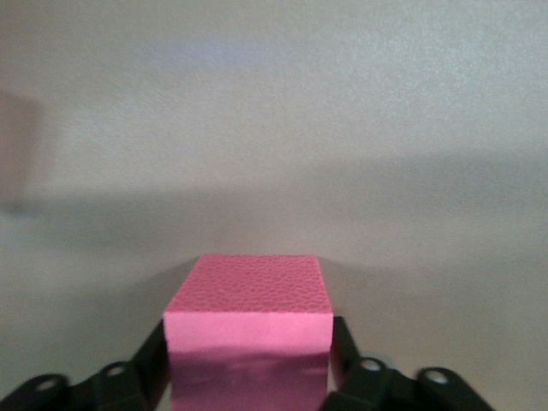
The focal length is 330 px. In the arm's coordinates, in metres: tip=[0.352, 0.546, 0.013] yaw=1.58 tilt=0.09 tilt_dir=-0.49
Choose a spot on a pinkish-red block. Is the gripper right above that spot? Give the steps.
Pinkish-red block: at (247, 330)
Going straight down, the gripper lands at: (254, 327)
Error right in the picture ~ 0.002 m
Error up in the picture ~ 0.025 m
Picture right, in the arm's axes = (cos(yaw), sin(yaw)) = (cos(1.58), sin(1.58)) = (-0.009, 1.000)
Picture up, in the arm's axes = (-sin(yaw), cos(yaw)) = (-1.000, -0.009)
Move = error right * picture right + error up * picture up = 0.002 * (-0.009, 1.000) + 0.025 * (-1.000, -0.009) = (-0.025, 0.002) m
Goal = tip + move = (0.352, 0.546) + (-0.025, 0.002) = (0.327, 0.548) m
Length of the move = sqrt((-0.025)**2 + 0.002**2) = 0.025 m
Lined up (within 0.02 m)? 0.025 >= 0.02, so no
